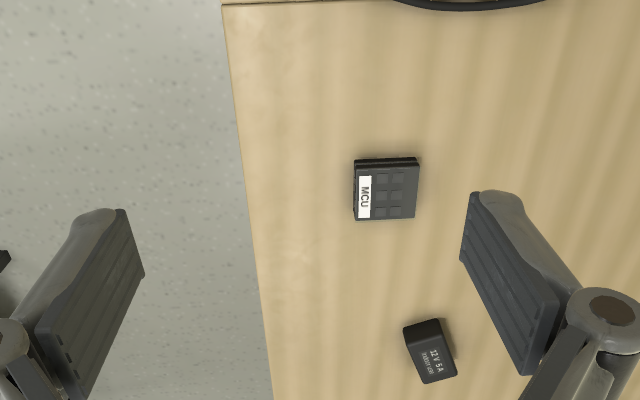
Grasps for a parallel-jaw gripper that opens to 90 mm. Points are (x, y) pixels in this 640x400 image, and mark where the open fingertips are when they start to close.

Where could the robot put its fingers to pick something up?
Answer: [[344, 188], [422, 185]]

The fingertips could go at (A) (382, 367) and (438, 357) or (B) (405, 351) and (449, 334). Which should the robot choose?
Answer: B

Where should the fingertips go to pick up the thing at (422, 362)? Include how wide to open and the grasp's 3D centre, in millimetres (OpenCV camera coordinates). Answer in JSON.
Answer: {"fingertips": [[404, 353], [453, 339]], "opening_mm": 75, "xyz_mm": [161, 217, 678]}

